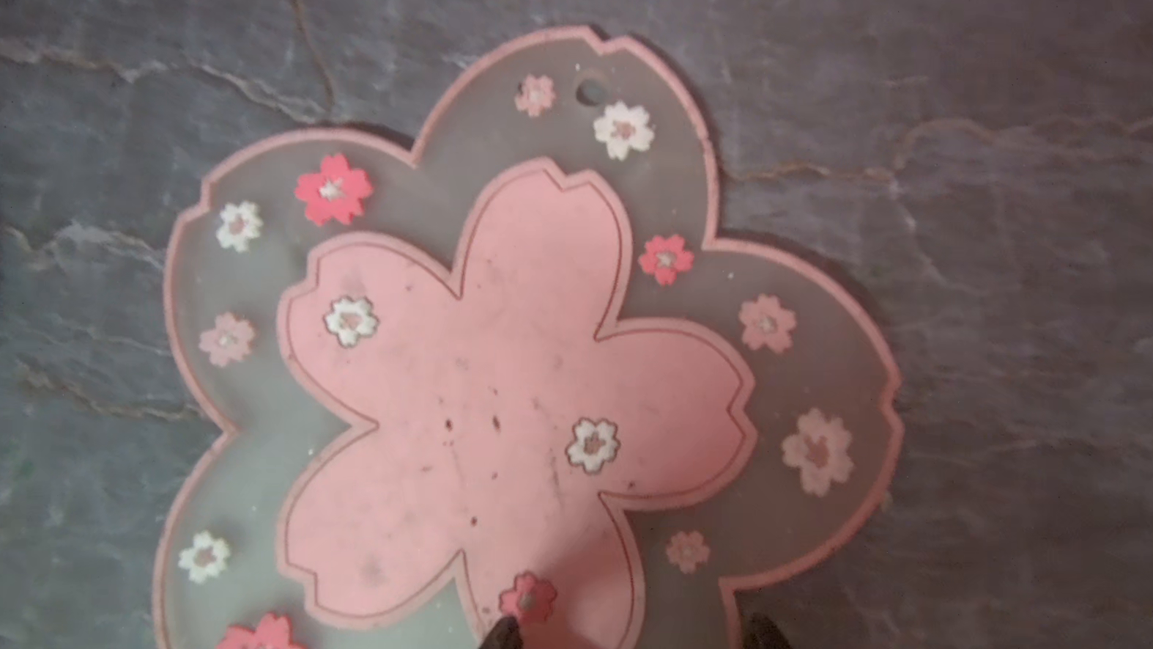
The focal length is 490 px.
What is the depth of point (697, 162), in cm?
10.6
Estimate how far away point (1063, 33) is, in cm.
10.7
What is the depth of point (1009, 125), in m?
0.106
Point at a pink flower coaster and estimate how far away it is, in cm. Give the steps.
Location: (545, 403)
Edges: (205, 411), (899, 437)
Apparent size = √((899 − 205)² + (437 − 411)²) = 694 px
Real size ≈ 14.7 cm
Depth = focal length × real size / apparent size = 490 × 14.7 / 694 = 10.4 cm
